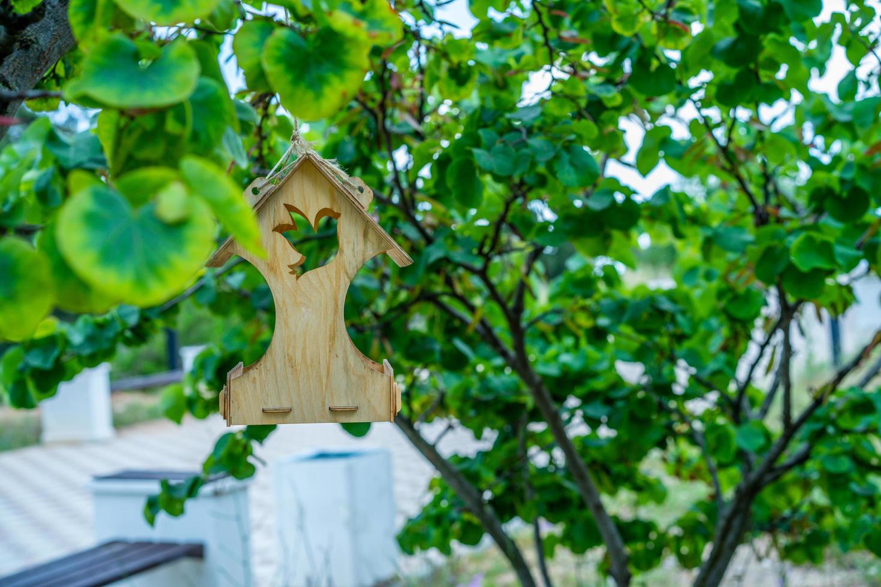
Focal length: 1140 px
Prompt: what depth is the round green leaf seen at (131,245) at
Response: ~0.630 metres.

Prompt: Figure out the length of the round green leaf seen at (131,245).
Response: ~0.083 metres.

